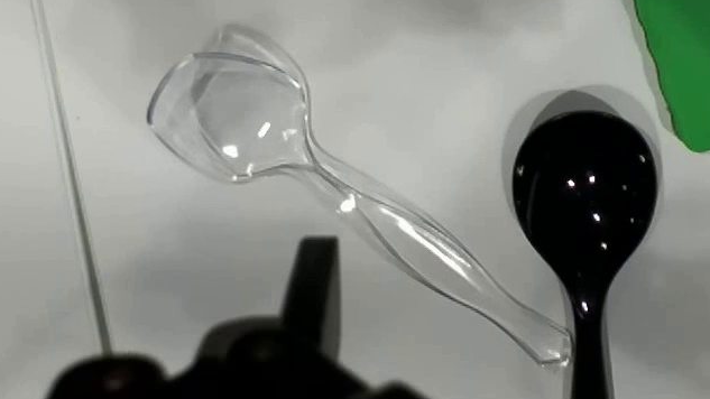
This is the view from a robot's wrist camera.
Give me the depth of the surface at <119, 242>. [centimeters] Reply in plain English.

Estimated at 40.7 cm.

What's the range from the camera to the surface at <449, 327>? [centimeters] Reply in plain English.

Depth: 38.2 cm.

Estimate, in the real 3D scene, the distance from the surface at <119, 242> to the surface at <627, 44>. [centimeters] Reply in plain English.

Somewhere around 25.3 cm.

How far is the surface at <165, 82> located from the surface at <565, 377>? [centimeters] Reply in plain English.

Straight line: 22.8 cm.

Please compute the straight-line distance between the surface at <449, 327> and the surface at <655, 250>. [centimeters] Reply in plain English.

It's about 9.9 cm.

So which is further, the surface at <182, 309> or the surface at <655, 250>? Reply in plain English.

The surface at <182, 309> lies farther out.

